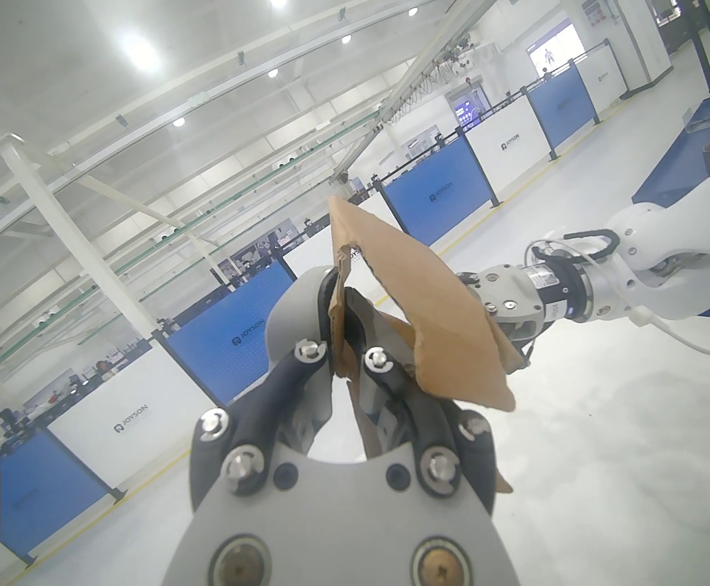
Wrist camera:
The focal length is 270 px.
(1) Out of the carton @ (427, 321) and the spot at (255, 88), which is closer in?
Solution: The closer one is the carton @ (427, 321).
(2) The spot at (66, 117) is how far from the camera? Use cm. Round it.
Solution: It's 307 cm away.
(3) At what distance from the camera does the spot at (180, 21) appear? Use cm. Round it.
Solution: The depth is 290 cm.
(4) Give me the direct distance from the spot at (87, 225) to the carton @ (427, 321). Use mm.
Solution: Straight line: 6229 mm.
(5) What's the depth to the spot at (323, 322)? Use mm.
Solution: Estimated at 105 mm.
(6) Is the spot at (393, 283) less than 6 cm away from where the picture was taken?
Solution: no
